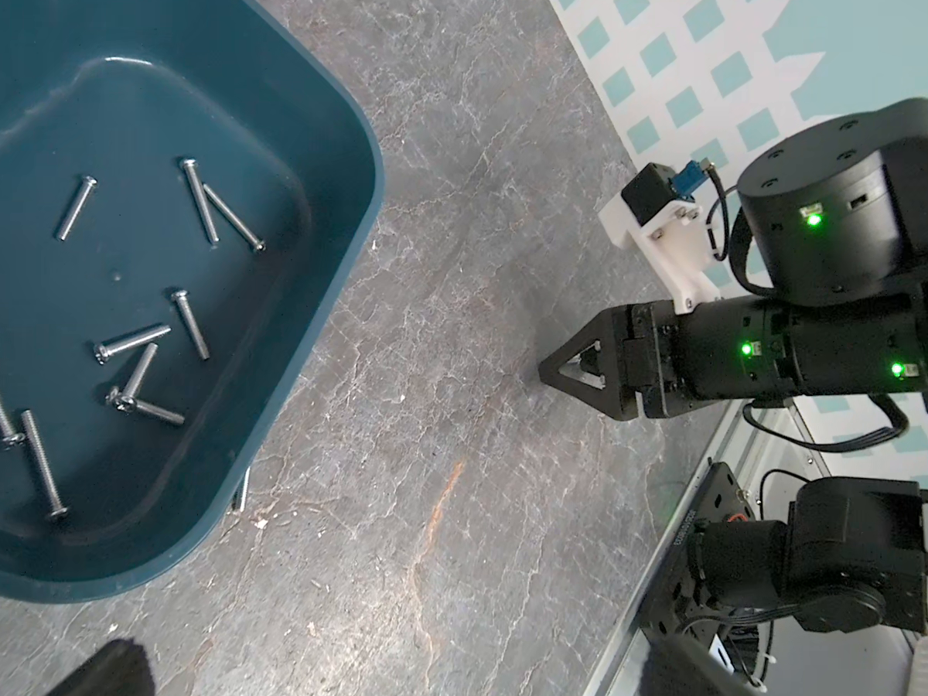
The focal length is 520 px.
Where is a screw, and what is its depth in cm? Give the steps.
Pixel: (29, 422)
Edge pixels: (30, 410), (59, 518)
Apparent size = √((59 - 30)² + (518 - 410)²) = 112 px
Actual size ≈ 4.3 cm
Depth = focal length · actual size / apparent size = 520 · 4.3 / 112 = 20.0 cm
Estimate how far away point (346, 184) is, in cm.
28.0
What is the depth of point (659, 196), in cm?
32.4
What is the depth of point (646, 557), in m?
0.41
